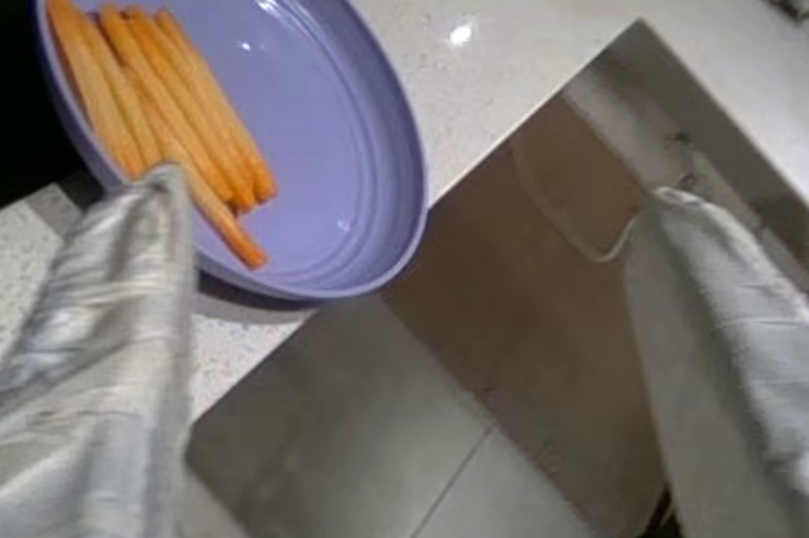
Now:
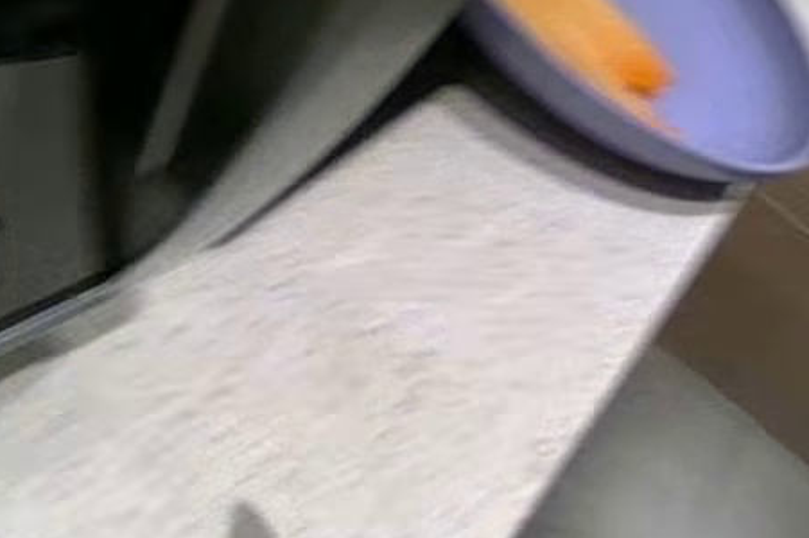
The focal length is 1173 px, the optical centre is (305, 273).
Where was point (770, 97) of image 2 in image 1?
[377, 213]
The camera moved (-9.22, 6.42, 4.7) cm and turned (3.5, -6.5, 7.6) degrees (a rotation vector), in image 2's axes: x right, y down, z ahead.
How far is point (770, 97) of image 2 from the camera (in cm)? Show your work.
In image 1: (377, 213)
Lens distortion: small
Without the rotation = (377, 213) rotated by (-3.5, 6.5, -7.6) degrees = (508, 266)
Disparity in x = 508 - 770 = -262 px
Pixels from centre = 508 - 305 = 203 px
Depth = (focal length × move right - pixels from centre × move ahead) / disparity = (1173 × (-9.22) - 203 × 4.7) / (-262) = (-10815.06 - 954.1) / (-262) = -11769.16 / (-262) = 44.9 cm
